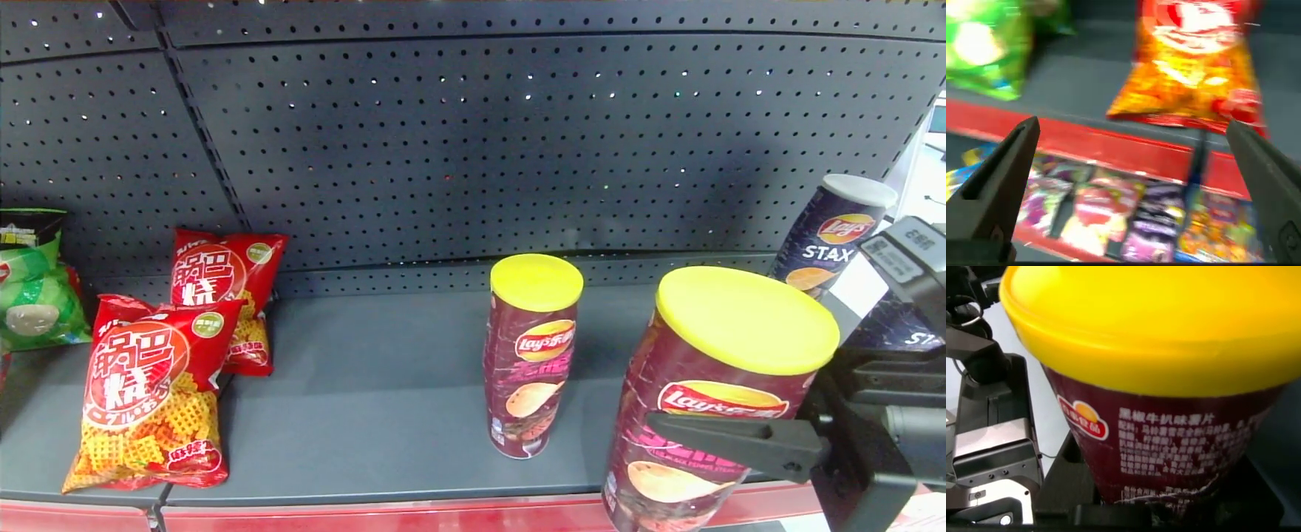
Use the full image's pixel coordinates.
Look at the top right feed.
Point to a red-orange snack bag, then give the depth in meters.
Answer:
[1194, 66], 0.211 meters

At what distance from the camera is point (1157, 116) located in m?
0.240

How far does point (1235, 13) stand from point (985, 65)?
0.880 ft

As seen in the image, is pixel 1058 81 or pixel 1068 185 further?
pixel 1068 185

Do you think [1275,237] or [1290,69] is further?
[1290,69]

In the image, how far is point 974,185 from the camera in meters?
0.078

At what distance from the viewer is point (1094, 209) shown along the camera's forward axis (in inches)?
22.31

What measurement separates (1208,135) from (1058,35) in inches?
12.66

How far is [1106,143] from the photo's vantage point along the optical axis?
0.252m

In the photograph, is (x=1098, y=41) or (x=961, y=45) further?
(x=1098, y=41)

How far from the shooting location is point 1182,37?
214 millimetres

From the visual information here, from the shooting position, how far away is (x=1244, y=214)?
0.550m

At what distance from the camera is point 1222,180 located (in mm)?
225

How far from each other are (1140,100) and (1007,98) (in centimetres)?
16.9

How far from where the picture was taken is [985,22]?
0.923ft

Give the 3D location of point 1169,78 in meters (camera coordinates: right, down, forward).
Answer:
(0.040, -0.047, 0.214)

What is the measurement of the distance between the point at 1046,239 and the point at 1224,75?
516mm

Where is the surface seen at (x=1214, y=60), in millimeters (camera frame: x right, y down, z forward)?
(77, -61, 210)
